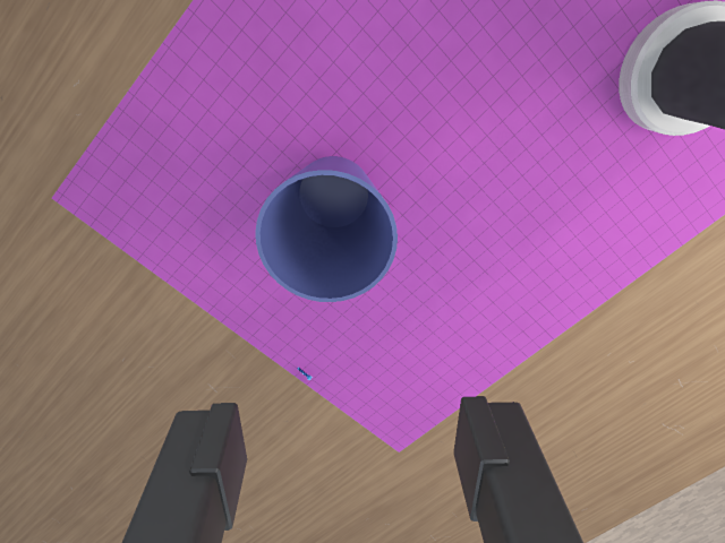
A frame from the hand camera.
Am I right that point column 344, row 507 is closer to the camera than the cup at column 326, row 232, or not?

No

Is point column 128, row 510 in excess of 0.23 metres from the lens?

Yes

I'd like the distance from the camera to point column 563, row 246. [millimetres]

That's 414 millimetres.

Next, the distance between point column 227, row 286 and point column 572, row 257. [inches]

Roughly 12.5 inches in a straight line.

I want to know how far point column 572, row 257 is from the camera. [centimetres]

It's roughly 41.8 centimetres from the lens.

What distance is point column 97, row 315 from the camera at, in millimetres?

Depth: 440 millimetres.

